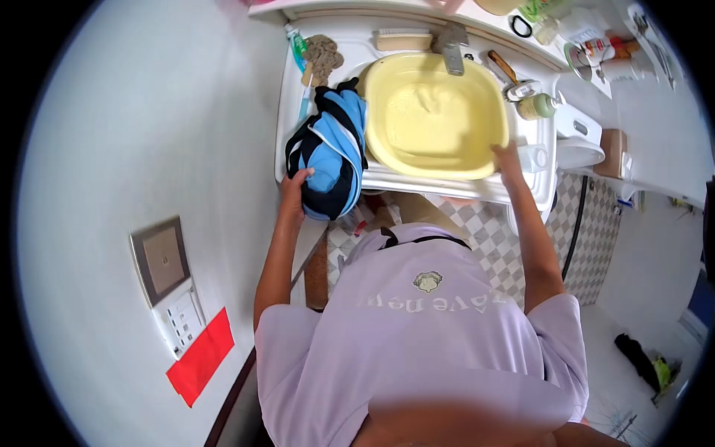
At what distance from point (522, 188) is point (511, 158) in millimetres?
81

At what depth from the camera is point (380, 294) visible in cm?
27.4

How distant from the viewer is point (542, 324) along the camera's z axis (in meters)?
0.226

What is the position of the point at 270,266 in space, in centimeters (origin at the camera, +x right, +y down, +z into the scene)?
(-19.1, 6.2, 40.4)

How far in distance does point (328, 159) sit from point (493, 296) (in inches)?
14.83

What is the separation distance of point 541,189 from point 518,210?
281 millimetres

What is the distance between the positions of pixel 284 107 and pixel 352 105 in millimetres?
195

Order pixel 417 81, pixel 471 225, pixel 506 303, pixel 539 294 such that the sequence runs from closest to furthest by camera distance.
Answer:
pixel 506 303 → pixel 539 294 → pixel 417 81 → pixel 471 225

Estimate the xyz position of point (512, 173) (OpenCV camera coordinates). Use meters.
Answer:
(0.300, -0.127, 0.411)

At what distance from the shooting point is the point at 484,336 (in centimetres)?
19.1

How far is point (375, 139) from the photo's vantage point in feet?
1.600

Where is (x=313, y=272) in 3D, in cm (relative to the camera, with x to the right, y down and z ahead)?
(-39.5, 26.9, 152.6)

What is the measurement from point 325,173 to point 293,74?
0.317m

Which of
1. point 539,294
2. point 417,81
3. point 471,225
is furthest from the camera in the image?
point 471,225

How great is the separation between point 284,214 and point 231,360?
11.94 inches

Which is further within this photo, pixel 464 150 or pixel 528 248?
pixel 464 150

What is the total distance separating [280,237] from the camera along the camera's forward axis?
42.1cm

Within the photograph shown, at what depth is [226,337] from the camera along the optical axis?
1.033 feet

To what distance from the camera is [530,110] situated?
45.1 centimetres

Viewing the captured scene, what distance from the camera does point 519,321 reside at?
204 mm

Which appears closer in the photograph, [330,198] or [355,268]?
[355,268]

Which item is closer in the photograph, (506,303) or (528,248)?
(506,303)

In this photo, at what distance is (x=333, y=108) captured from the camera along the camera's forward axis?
1.424 feet
